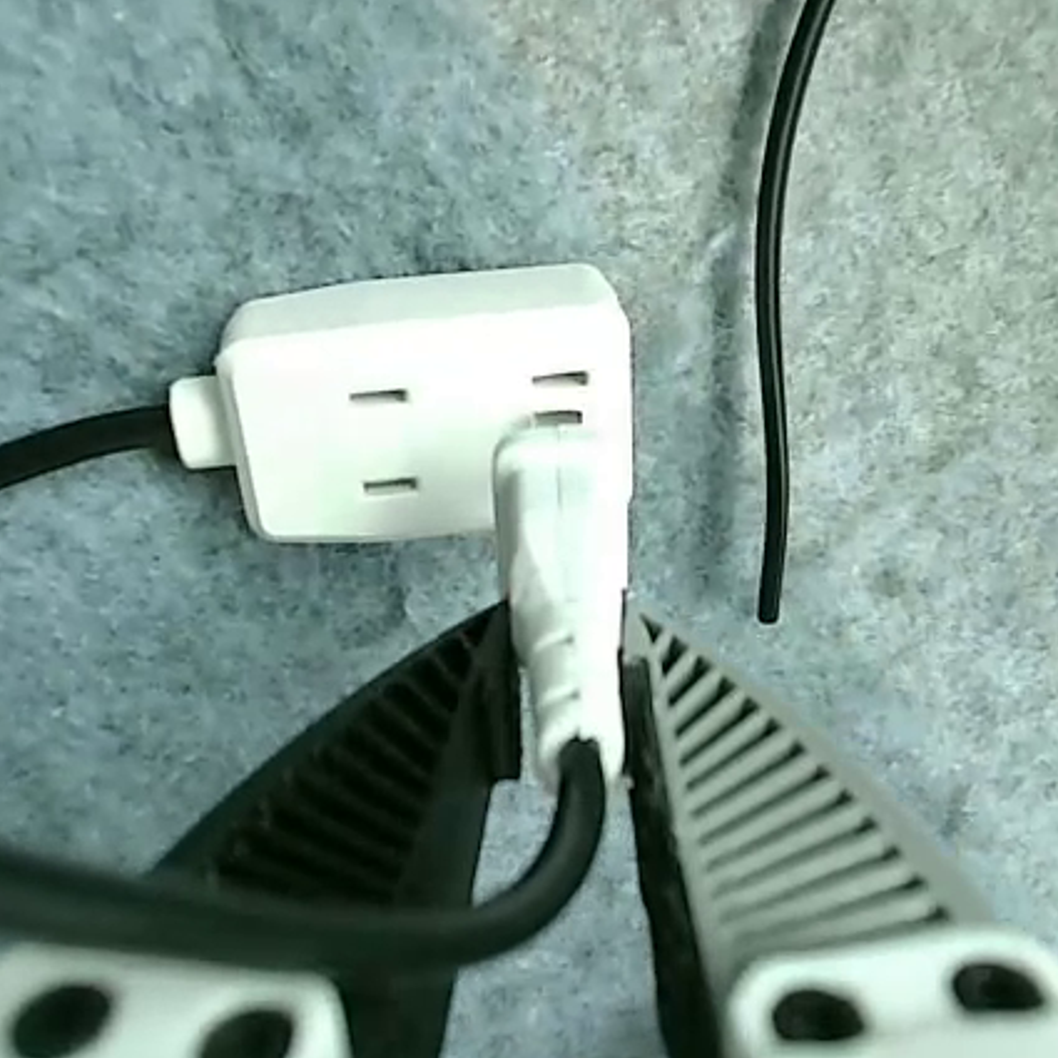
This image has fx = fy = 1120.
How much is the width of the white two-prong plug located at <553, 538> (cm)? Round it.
1 centimetre
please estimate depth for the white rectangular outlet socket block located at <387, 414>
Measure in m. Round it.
0.14 metres
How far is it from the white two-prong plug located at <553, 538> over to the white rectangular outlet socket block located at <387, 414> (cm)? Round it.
3 centimetres
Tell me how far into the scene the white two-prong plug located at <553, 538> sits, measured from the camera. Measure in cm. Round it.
12 centimetres
